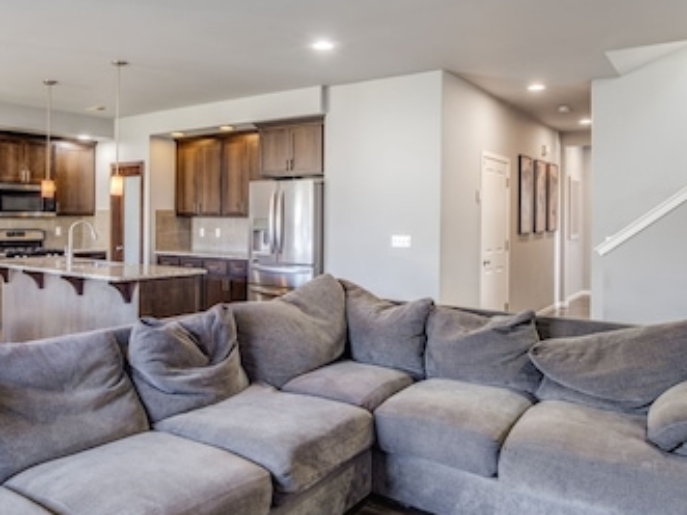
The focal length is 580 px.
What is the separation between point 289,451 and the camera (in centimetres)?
220

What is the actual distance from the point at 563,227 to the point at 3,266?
23.7ft

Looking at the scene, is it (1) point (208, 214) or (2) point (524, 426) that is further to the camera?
(1) point (208, 214)

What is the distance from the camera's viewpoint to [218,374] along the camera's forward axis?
2716 mm

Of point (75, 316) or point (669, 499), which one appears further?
point (75, 316)

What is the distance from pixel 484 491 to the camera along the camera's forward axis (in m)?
2.50

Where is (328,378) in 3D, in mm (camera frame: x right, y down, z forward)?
(-77, 607, 3002)

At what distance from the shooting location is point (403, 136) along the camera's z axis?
5254mm

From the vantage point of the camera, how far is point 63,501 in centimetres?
178

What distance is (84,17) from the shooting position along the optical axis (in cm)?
365

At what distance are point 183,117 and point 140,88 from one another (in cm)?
111

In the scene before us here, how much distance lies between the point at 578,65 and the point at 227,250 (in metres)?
4.59

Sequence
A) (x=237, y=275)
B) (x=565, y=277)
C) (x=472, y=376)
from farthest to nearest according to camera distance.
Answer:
(x=565, y=277)
(x=237, y=275)
(x=472, y=376)

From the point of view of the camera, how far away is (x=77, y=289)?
451 cm

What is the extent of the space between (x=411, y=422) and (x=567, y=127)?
694cm

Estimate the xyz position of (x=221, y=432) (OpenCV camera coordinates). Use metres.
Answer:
(-0.48, 0.68, 2.32)

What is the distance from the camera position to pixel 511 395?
288 centimetres

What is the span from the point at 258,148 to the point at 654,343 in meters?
4.75

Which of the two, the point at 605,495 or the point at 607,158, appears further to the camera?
the point at 607,158

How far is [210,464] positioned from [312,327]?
4.41ft

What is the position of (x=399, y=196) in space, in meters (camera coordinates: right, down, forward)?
(0.51, -0.57, 5.29)

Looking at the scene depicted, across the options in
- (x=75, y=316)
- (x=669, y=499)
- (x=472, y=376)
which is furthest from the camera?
(x=75, y=316)

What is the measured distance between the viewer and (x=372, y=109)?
17.9 feet
